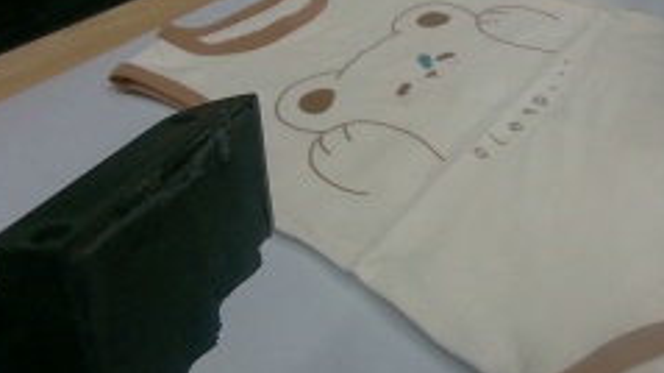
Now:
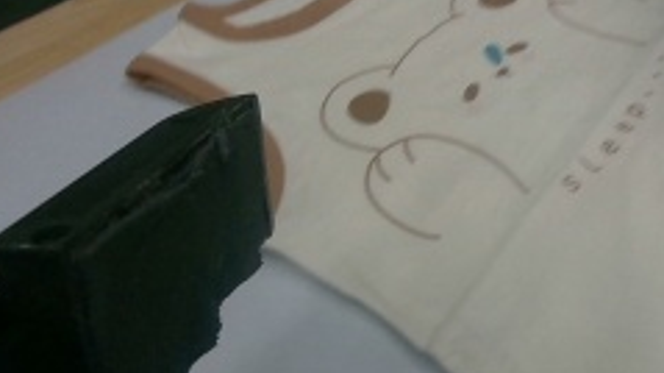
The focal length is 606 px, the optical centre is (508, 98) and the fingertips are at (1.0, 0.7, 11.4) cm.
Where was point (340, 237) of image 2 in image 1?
[285, 194]
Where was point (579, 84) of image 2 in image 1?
[494, 82]
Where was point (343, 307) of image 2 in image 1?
[283, 243]
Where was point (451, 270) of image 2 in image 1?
[374, 216]
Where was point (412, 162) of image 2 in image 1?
[350, 140]
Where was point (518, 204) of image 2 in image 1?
[434, 169]
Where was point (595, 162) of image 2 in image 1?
[502, 138]
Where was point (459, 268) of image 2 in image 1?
[381, 215]
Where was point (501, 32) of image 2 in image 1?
[433, 44]
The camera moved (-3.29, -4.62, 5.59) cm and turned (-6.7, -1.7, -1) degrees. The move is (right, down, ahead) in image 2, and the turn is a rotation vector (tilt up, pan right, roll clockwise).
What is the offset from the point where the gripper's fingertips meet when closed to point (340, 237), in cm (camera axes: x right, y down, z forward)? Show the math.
Match in image 1: (285, 194)
Lens distortion: small
With the camera's turn undone = (285, 194) rotated by (6.7, 1.7, 1) degrees = (307, 118)
Shift in y = 118 - 237 = -119 px
Pixels from centre = 118 - 98 = 20 px
Depth = (focal length * move down - pixels from centre * move ahead) / shift = (606 * (-4.62) - 20 * 5.59) / (-119) = (-2799.72 - 111.8) / (-119) = -2911.52 / (-119) = 24.5 cm
Right of the camera = (x - centre x) * depth / focal length = (340 - 508) * 24.5 / 606 = -6.8 cm
Down from the camera = (y - centre y) * depth / focal length = (237 - 98) * 24.5 / 606 = 5.6 cm
Offset = (right, down, depth) - fingertips = (-6.8, 5.6, 24.5) - (1.0, 0.7, 11.4) = (-7.8, 4.9, 13.1) cm
Would closing now pinch that exact spot? no
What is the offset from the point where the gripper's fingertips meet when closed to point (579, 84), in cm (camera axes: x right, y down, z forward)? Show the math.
Match in image 1: (494, 82)
Lens distortion: small
With the camera's turn undone = (494, 82) rotated by (6.7, 1.7, 1) degrees = (513, 10)
Shift in y = 10 - 84 = -74 px
Pixels from centre = 10 - 98 = -88 px
Depth = (focal length * move down - pixels from centre * move ahead) / shift = (606 * (-4.62) - (-88) * 5.59) / (-74) = (-2799.72 - (-491.92)) / (-74) = -2307.8 / (-74) = 31.2 cm
Right of the camera = (x - centre x) * depth / focal length = (579 - 508) * 31.2 / 606 = 3.7 cm
Down from the camera = (y - centre y) * depth / focal length = (84 - 98) * 31.2 / 606 = -0.7 cm
Offset = (right, down, depth) - fingertips = (3.7, -0.7, 31.2) - (1.0, 0.7, 11.4) = (2.7, -1.4, 19.8) cm
Would closing now pinch that exact spot? no
